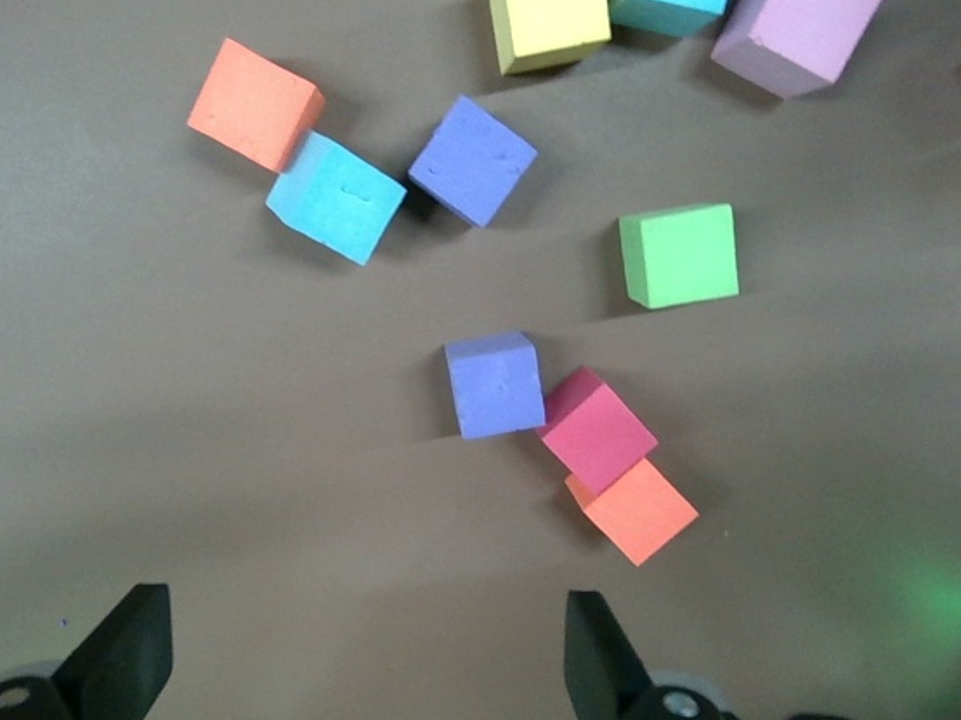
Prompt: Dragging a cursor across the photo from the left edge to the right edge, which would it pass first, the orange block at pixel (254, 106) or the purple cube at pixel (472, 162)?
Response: the orange block

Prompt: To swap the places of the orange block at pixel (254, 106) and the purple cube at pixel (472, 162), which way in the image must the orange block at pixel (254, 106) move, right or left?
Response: right

